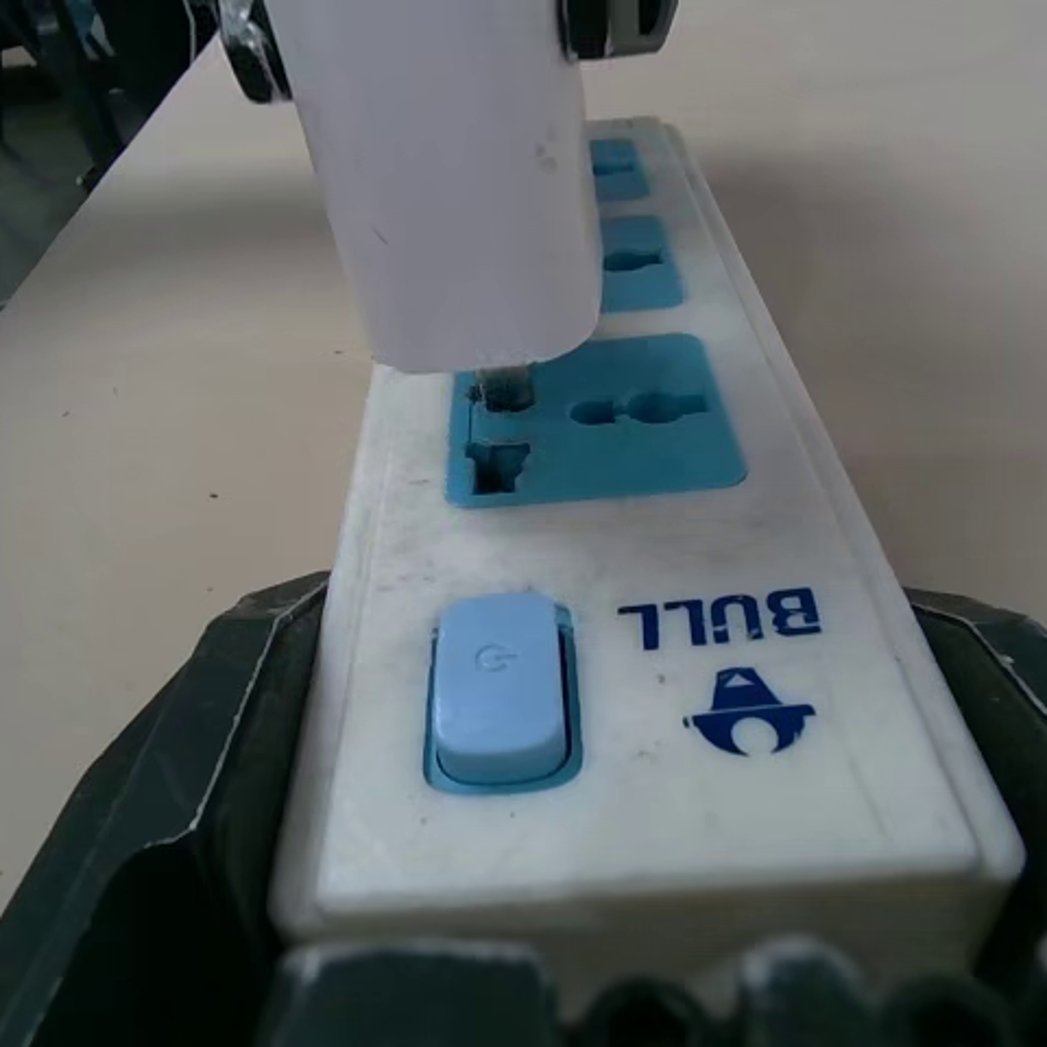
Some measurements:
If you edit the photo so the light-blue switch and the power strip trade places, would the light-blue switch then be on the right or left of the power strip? Right
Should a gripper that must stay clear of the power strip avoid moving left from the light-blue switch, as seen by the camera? No
